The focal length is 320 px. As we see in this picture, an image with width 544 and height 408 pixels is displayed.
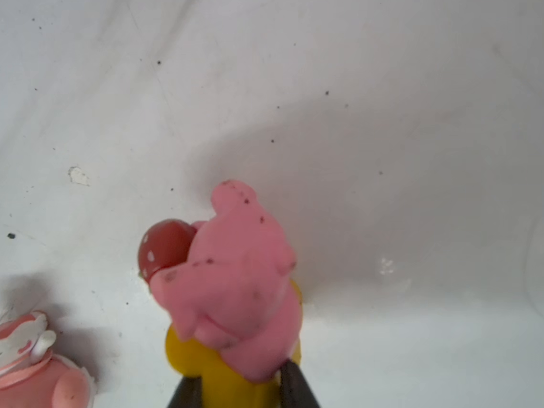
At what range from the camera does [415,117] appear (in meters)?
0.107

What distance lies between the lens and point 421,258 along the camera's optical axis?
12.0 centimetres

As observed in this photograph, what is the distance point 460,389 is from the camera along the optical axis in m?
0.131

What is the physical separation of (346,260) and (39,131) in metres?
0.134

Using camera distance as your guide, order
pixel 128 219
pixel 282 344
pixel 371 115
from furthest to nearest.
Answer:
pixel 128 219
pixel 371 115
pixel 282 344

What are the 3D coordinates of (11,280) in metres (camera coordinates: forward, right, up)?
(0.149, -0.131, -0.036)

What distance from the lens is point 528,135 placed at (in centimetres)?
10.5

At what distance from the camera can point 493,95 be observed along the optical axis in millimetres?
103

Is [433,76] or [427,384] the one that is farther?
[427,384]

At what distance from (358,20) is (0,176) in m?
0.159

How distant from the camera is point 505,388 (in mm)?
128

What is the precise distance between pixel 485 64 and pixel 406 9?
0.028 m

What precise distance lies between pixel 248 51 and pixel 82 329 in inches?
5.63

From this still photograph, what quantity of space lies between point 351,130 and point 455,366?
0.092 meters

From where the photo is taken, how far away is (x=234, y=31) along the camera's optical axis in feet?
0.350

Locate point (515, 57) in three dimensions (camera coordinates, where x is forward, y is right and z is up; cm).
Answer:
(10.0, 7.0, 4.0)

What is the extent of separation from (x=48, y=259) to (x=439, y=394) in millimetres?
176

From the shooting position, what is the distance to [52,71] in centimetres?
11.8

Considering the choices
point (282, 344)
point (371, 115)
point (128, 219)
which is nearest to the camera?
point (282, 344)

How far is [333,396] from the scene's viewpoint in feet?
0.461

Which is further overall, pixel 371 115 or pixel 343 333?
pixel 343 333

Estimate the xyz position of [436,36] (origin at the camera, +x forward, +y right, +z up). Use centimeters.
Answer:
(10.1, 4.9, 4.7)

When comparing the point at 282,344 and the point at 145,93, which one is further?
the point at 145,93
